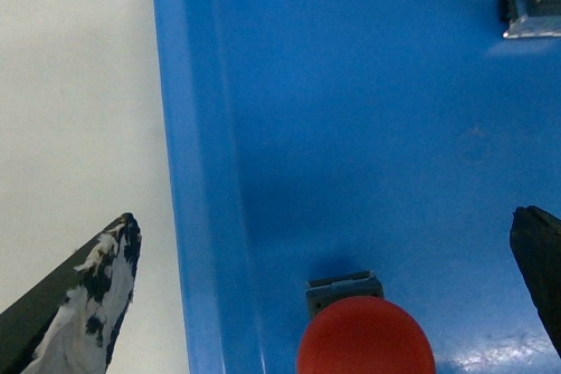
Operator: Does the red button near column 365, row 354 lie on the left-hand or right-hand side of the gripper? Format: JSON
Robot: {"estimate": "right"}
